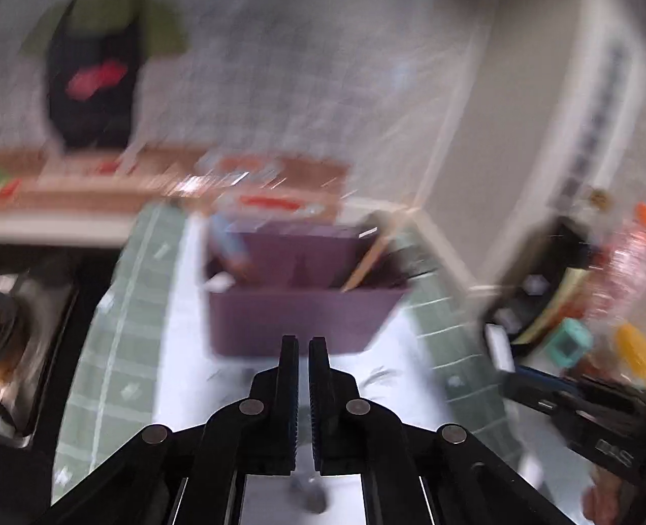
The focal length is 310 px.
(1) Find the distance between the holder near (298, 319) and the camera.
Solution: 27.0 cm.
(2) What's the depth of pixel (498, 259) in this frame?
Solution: 38.3 cm.
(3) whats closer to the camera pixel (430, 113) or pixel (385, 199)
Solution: Pixel (430, 113).
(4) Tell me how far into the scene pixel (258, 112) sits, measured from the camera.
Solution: 38.0 cm.
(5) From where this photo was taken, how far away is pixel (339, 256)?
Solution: 32.6 cm.
